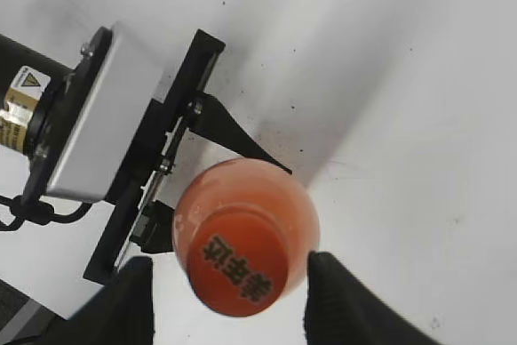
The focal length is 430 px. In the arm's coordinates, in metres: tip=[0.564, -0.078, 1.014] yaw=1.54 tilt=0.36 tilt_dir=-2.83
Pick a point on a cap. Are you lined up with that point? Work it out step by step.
Cap: pixel (238, 264)
Spot straight below the gripper: (231, 285)
Offset right in the picture: about 0.002 m
Offset up in the picture: about 0.006 m
Picture right, in the arm's axes = (cos(yaw), sin(yaw)) = (cos(1.54), sin(1.54)) = (0.031, 1.000)
Picture up, in the arm's axes = (-sin(yaw), cos(yaw)) = (-1.000, 0.031)
Move = offset right * picture right + offset up * picture up = 0.002 * (0.031, 1.000) + 0.006 * (-1.000, 0.031) = (-0.006, 0.002) m
Target = tip + move = (0.564, -0.078) + (-0.006, 0.002) = (0.558, -0.076) m
Distance to move = sqrt((-0.006)^2 + 0.002^2) = 0.006 m
Lined up (within 0.02 m)? 0.006 < 0.02, so yes
